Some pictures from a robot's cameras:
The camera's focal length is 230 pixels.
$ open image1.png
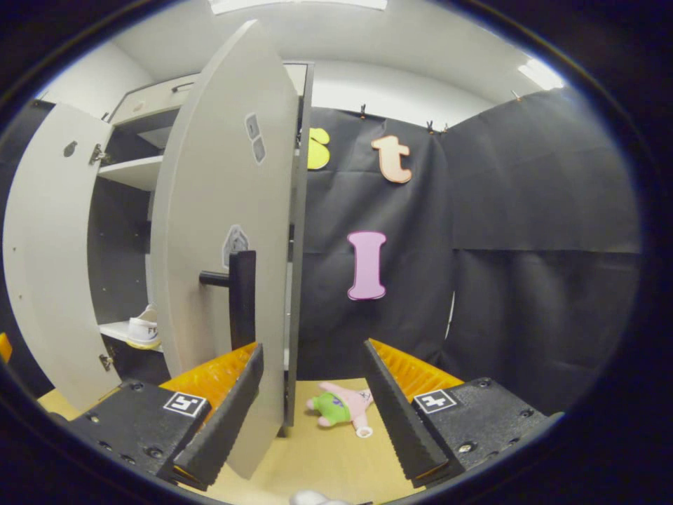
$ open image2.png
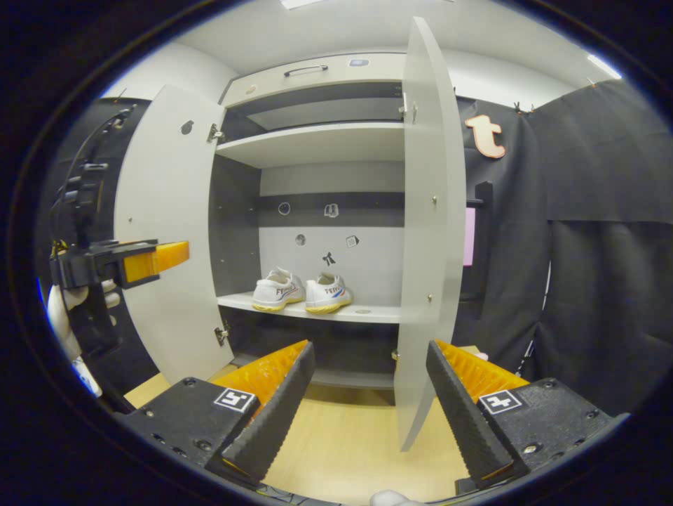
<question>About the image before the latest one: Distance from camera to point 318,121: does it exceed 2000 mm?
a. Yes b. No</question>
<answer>b</answer>
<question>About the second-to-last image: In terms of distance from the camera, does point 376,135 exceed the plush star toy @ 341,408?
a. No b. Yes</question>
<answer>b</answer>
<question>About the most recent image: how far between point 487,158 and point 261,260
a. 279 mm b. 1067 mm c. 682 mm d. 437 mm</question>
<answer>b</answer>
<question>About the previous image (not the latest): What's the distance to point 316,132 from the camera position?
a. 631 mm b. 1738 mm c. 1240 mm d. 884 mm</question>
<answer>d</answer>
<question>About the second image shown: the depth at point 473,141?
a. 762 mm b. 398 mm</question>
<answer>a</answer>
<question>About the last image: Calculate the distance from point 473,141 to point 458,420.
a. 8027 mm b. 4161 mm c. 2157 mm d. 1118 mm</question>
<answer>d</answer>
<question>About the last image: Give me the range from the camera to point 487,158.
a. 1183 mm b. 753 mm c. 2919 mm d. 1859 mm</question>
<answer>b</answer>
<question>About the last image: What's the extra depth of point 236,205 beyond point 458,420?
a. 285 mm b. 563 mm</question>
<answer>b</answer>
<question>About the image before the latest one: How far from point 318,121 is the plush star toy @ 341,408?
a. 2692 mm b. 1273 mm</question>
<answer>b</answer>
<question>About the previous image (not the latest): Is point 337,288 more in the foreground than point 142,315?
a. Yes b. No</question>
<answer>b</answer>
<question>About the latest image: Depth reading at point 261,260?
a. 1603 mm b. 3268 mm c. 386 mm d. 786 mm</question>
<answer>d</answer>
